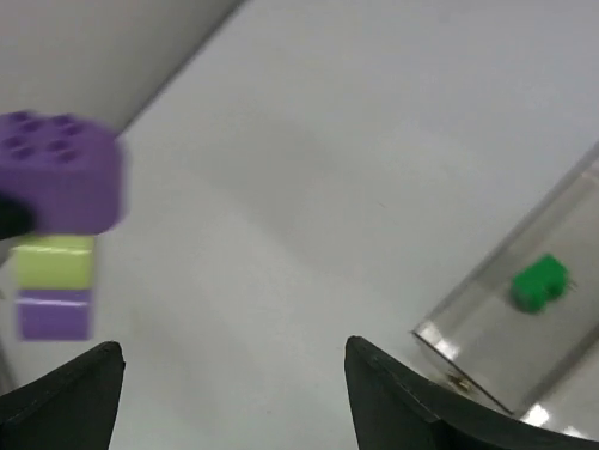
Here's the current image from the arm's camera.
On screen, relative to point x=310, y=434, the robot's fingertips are higher.
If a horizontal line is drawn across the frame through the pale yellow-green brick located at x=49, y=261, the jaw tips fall below it.
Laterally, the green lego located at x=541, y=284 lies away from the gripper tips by 20 centimetres to the right.
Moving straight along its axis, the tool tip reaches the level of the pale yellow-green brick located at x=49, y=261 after 6 centimetres.
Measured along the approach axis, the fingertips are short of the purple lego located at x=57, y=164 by 7 centimetres.
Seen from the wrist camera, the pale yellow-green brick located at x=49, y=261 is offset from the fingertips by 8 centimetres to the left.
